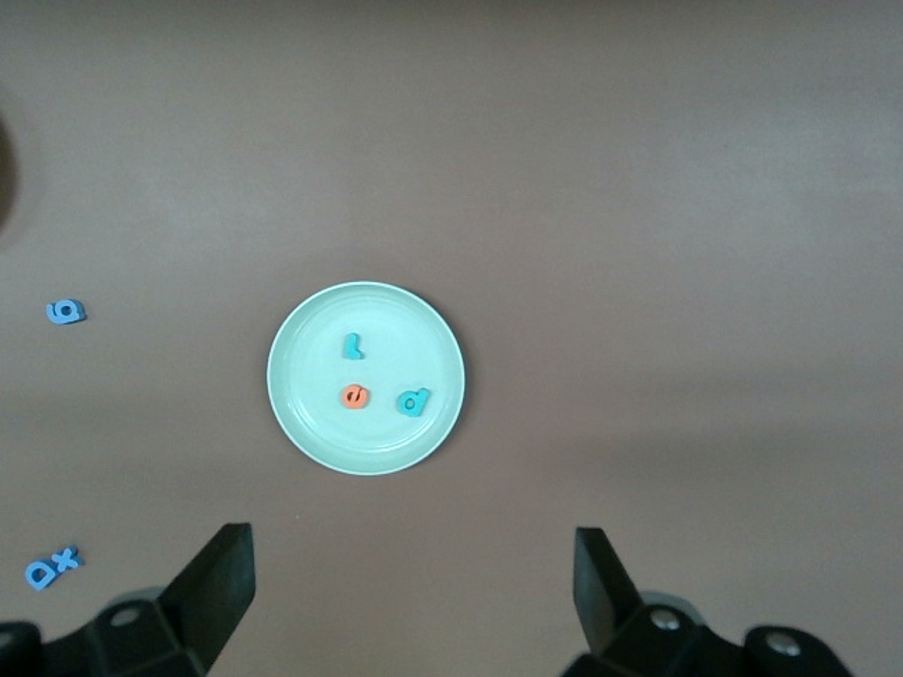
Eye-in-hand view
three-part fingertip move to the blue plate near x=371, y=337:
Left: 71 mm, up: 16 mm, forward: 405 mm
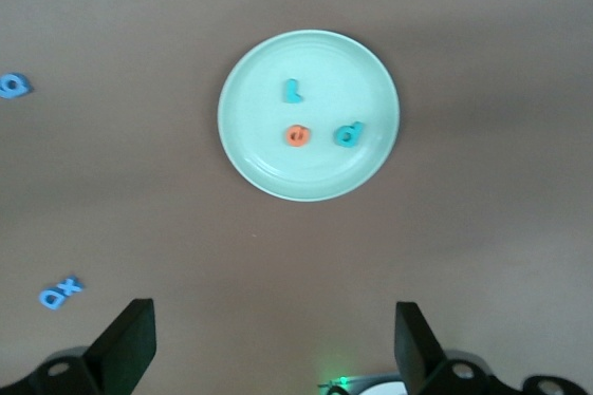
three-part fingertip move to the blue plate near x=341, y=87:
Right: 54 mm, up: 109 mm, forward: 310 mm
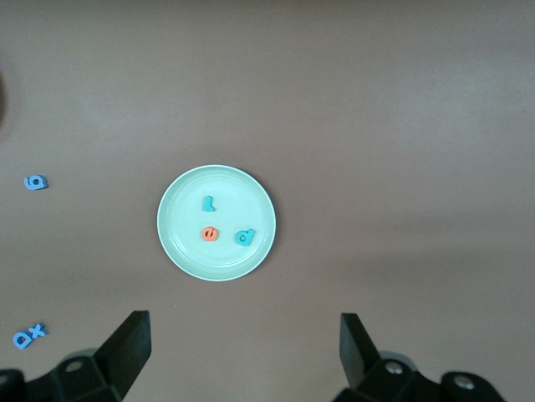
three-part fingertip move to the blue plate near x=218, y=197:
Left: 73 mm, up: 23 mm, forward: 398 mm
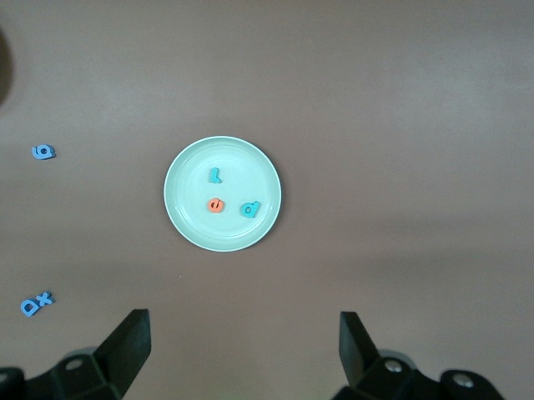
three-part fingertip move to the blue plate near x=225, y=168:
Left: 60 mm, up: 70 mm, forward: 408 mm
